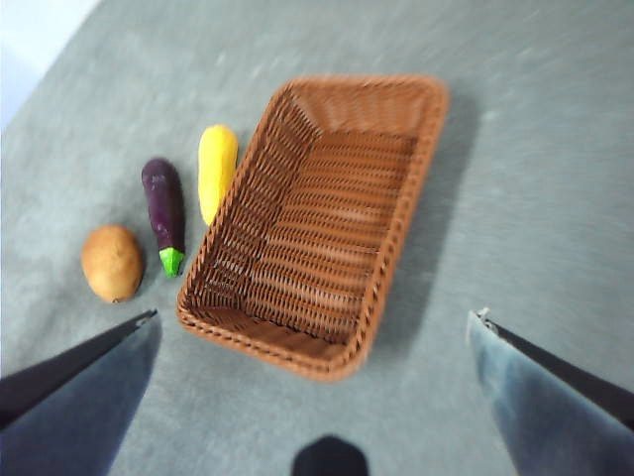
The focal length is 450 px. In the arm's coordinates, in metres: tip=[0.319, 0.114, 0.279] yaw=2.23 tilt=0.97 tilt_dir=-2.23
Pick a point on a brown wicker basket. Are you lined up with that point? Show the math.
Brown wicker basket: pixel (287, 283)
Spot straight below the gripper: (439, 441)
Error right in the image ≈ -0.128 m
Error up in the image ≈ 0.146 m
Image right, in the arm's axes = (cos(yaw), sin(yaw)) = (cos(2.23), sin(2.23)) = (-0.612, 0.790)
Image up, in the arm's axes = (-sin(yaw), cos(yaw)) = (-0.790, -0.612)
Move = error right · image right + error up · image up = -0.128 · (-0.612, 0.790) + 0.146 · (-0.790, -0.612) = (-0.037, -0.190) m
New position = tip + move = (0.319, 0.114) + (-0.037, -0.190) = (0.282, -0.076) m
Distance to move = √((-0.037)² + (-0.190)²) = 0.194 m
Lined up (within 0.02 m)? 0.194 ≥ 0.02, so no
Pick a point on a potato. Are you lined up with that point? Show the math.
Potato: pixel (111, 253)
Spot straight below the gripper: (439, 441)
Error right in the image ≈ -0.318 m
Error up in the image ≈ 0.190 m
Image right, in the arm's axes = (cos(yaw), sin(yaw)) = (cos(2.23), sin(2.23)) = (-0.612, 0.790)
Image up, in the arm's axes = (-sin(yaw), cos(yaw)) = (-0.790, -0.612)
Move = error right · image right + error up · image up = -0.318 · (-0.612, 0.790) + 0.190 · (-0.790, -0.612) = (0.045, -0.367) m
New position = tip + move = (0.319, 0.114) + (0.045, -0.367) = (0.364, -0.253) m
Distance to move = √(0.045² + (-0.367)²) = 0.370 m
Lined up (within 0.02 m)? 0.370 ≥ 0.02, so no
